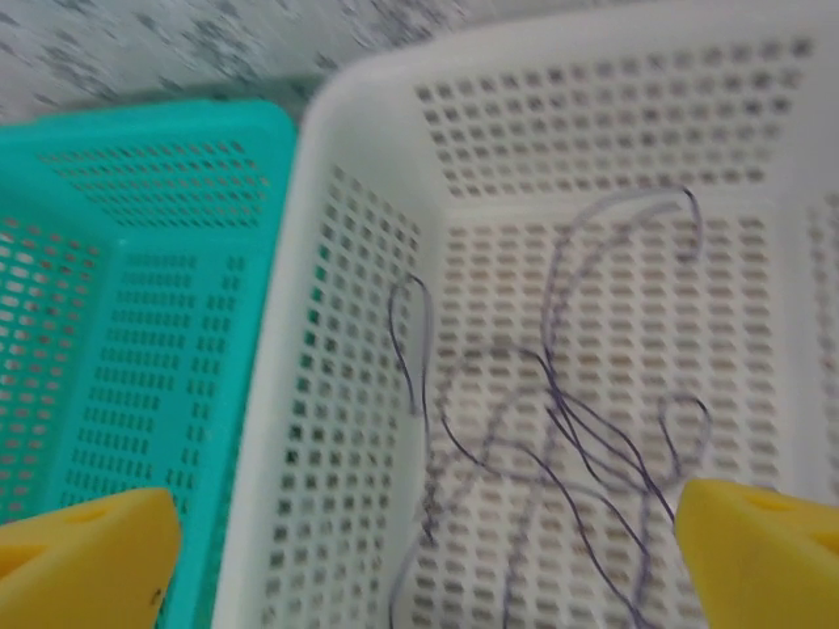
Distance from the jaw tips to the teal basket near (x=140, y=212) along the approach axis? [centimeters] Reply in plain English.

30 cm more.

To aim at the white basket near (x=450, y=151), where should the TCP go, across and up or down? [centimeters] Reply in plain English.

Needs 2 cm right and 3 cm up to point at the white basket near (x=450, y=151).

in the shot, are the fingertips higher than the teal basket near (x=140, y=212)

No.

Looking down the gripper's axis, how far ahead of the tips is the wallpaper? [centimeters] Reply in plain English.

28 cm forward.

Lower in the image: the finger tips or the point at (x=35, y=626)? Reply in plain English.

In the image, the point at (x=35, y=626) appears lower than the finger tips.

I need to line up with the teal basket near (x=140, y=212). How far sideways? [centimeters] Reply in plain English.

From here, 20 cm left.

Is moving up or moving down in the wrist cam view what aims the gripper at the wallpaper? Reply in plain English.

Up.

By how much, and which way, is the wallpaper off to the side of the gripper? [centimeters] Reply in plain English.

Around 21 cm left.

